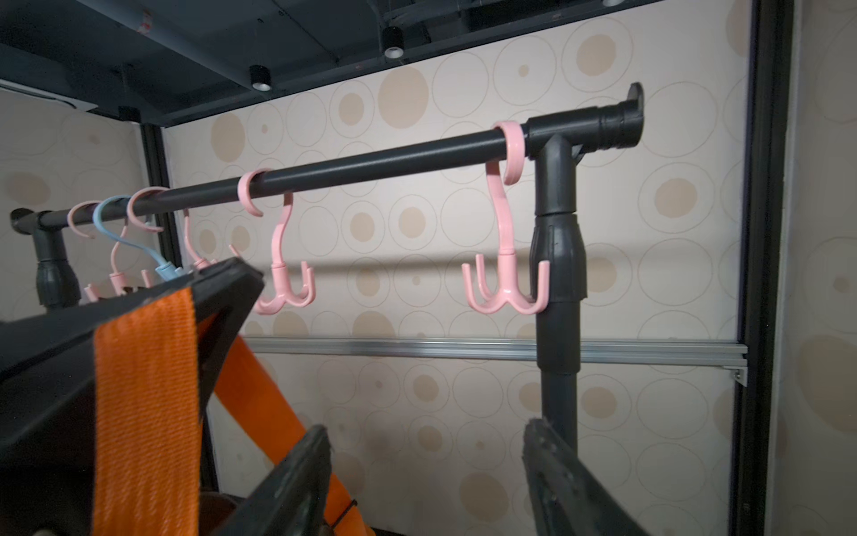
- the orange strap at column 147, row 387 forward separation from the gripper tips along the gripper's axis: 0.9 cm
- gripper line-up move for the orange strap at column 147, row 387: 9.4 cm to the left / 0.9 cm up
